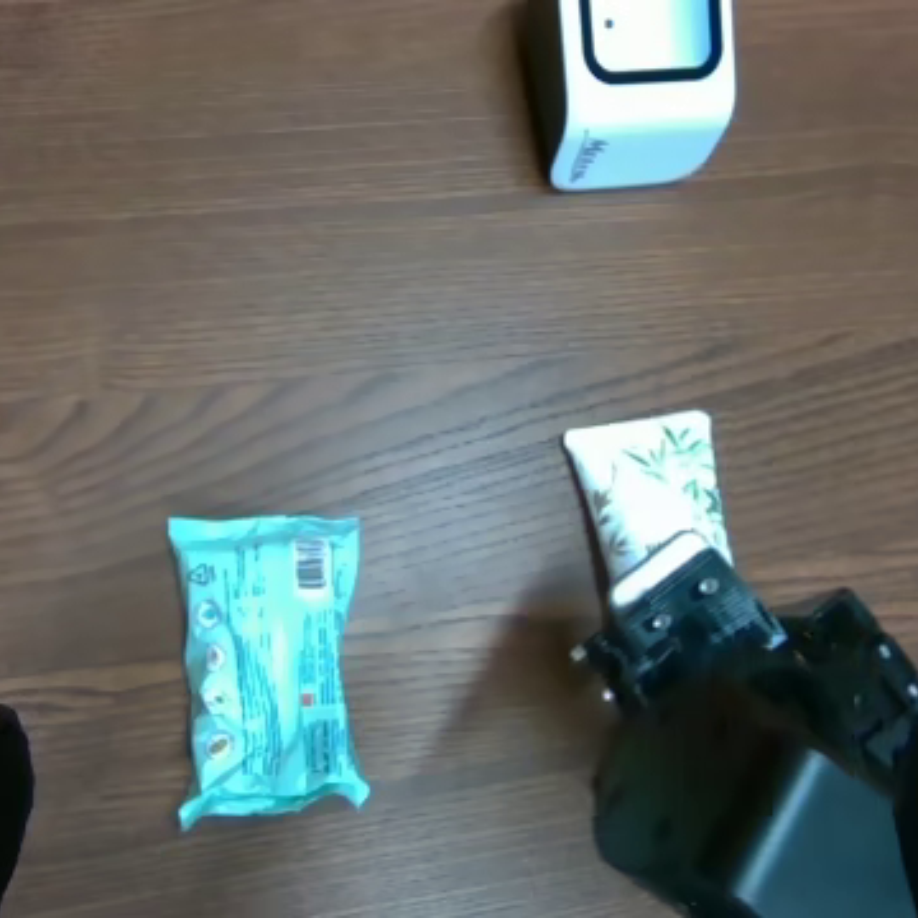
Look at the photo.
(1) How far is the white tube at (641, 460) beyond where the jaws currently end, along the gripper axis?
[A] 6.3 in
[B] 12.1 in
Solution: [B] 12.1 in
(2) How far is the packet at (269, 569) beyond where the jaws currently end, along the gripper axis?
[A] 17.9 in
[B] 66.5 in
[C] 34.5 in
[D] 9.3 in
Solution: [D] 9.3 in
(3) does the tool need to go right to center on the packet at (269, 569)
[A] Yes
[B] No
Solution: [B] No
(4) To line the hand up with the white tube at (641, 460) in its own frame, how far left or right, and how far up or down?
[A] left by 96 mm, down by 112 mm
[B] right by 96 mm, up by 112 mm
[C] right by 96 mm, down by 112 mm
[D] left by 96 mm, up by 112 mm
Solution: [C] right by 96 mm, down by 112 mm
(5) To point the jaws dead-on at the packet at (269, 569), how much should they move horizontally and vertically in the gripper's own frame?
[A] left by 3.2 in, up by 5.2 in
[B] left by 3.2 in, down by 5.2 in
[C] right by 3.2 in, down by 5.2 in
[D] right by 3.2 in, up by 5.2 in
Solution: [B] left by 3.2 in, down by 5.2 in
